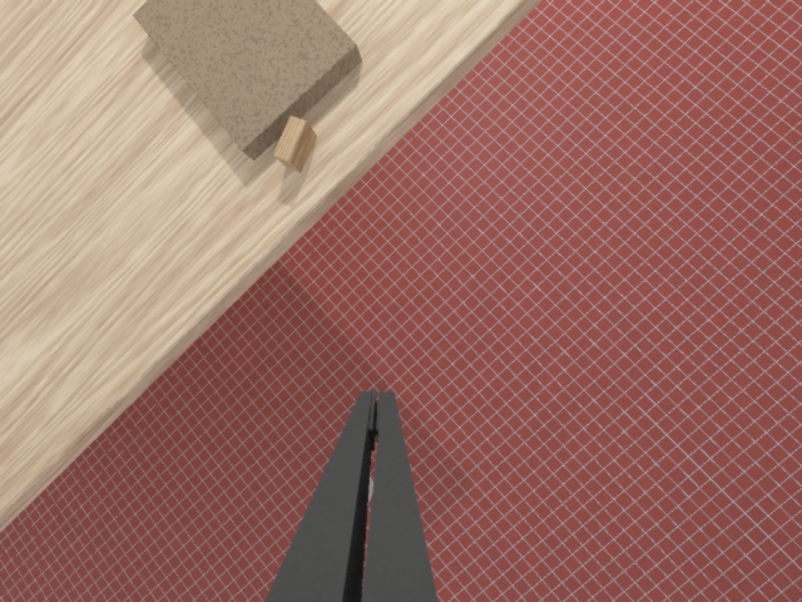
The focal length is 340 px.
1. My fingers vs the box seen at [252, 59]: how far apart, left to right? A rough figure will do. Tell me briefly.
About 0.15m left, I think.
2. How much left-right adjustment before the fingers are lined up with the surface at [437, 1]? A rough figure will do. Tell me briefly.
It's 0.04m right.
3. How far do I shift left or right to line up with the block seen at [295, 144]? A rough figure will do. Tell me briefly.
Roughly 0.10m left for the block seen at [295, 144].
